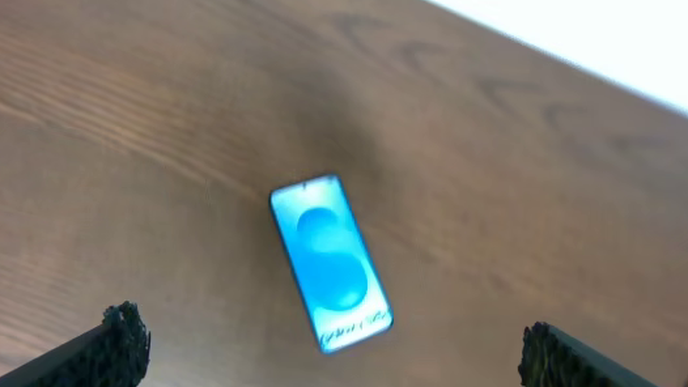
- Quick one: depth of the spot at pixel (649, 370) (centimetres)?
- about 46 cm
- i need the depth for the spot at pixel (7, 284)
[centimetres]
- about 33 cm
- For this image, determine the depth of the spot at pixel (485, 301). [centimetres]
- about 44 cm
- Which lies at a shorter distance from the camera: the spot at pixel (669, 79) or the spot at pixel (178, 68)?
- the spot at pixel (178, 68)
- Please report the distance between the lens and the spot at pixel (251, 204). [centimetres]
- about 41 cm
- distance from camera to the spot at pixel (51, 51) (centimetres)?
- about 41 cm
